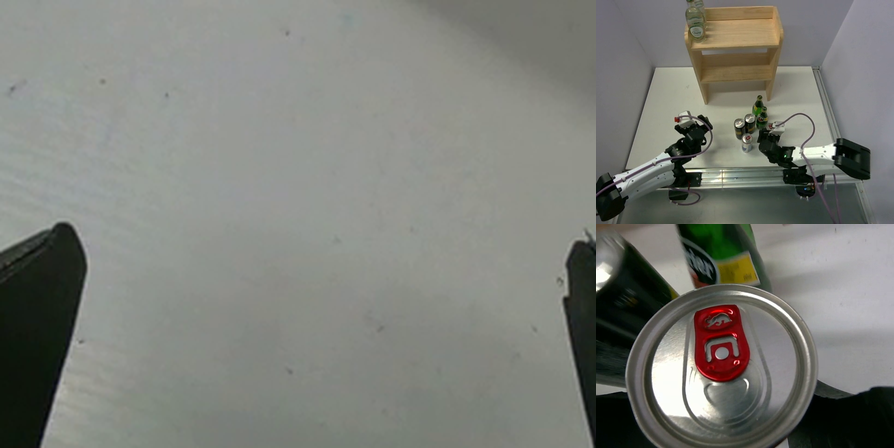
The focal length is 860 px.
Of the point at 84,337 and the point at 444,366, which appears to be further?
the point at 444,366

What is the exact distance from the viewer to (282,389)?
0.906ft

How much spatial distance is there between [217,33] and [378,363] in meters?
0.132

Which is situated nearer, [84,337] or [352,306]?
[84,337]

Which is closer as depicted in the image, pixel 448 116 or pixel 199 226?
pixel 199 226

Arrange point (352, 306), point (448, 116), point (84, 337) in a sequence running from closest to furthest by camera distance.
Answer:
point (84, 337)
point (352, 306)
point (448, 116)

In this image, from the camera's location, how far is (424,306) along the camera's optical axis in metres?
0.299

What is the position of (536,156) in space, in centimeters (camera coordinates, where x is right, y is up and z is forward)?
(9.5, 2.7, 33.4)

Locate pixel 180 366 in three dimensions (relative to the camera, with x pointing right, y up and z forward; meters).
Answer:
(-0.036, -0.043, 0.271)

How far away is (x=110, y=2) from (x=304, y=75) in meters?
0.075

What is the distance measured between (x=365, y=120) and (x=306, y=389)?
102 millimetres

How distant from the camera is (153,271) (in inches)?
10.94

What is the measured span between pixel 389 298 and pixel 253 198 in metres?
0.058

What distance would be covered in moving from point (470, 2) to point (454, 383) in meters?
0.159

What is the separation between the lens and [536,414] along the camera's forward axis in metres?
0.297

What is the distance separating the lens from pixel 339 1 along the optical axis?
13.14 inches

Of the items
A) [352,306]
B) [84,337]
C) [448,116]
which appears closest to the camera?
[84,337]

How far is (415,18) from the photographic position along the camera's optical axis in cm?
34.1

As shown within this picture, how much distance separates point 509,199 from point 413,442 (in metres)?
0.100

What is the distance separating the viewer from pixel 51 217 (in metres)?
0.275

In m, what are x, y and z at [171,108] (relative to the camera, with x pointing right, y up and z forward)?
(-0.044, 0.041, 0.299)

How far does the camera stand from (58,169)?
0.922ft

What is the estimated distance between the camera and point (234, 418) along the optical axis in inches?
10.61
